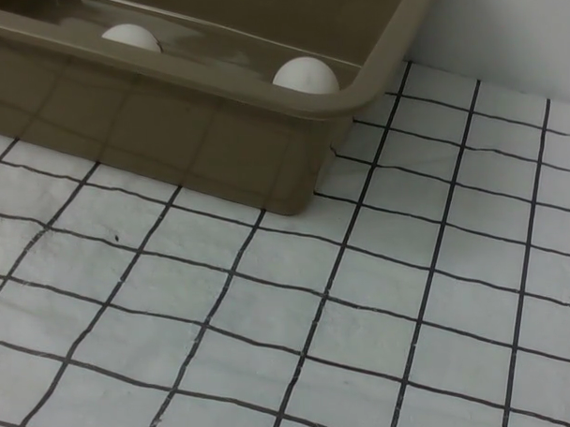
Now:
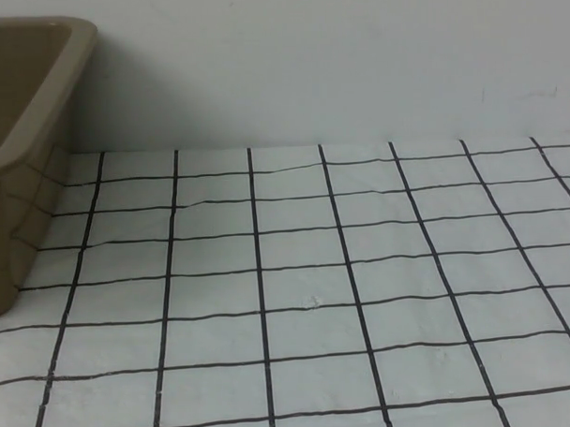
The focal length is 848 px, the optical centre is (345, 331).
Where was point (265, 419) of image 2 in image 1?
[501, 407]
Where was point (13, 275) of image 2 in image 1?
[316, 181]
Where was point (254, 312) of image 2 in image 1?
[514, 290]
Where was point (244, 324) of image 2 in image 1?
[502, 300]
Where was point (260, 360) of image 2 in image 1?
[508, 344]
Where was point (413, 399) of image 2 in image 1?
out of view
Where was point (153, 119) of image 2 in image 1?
[468, 44]
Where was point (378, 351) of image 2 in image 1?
out of view
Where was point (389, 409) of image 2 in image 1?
out of view
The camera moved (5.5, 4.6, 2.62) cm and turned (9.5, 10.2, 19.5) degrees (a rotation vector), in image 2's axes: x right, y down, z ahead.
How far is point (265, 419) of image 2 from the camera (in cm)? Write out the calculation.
Match in image 1: (501, 407)
Lens distortion: small
Without the rotation = (501, 407) rotated by (-9.5, -10.2, -19.5) degrees = (393, 515)
Parallax in x = 393 - 265 = 128 px
Pixels from centre = 393 - 345 = 48 px
Depth = (focal length * move right - pixels from centre * move ahead) / parallax = (848 * 5.5 - 48 * 2.62) / 128 = (4664 - 125.76) / 128 = 4538.24 / 128 = 35.5 cm
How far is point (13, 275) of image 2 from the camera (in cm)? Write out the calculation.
Match in image 1: (316, 181)
Lens distortion: small
Without the rotation = (316, 181) rotated by (-9.5, -10.2, -19.5) degrees = (141, 363)
Parallax in x = 141 - 13 = 128 px
Pixels from centre = 141 - 345 = -204 px
Depth = (focal length * move right - pixels from centre * move ahead) / parallax = (848 * 5.5 - (-204) * 2.62) / 128 = (4664 - (-534.48)) / 128 = 5198.48 / 128 = 40.6 cm
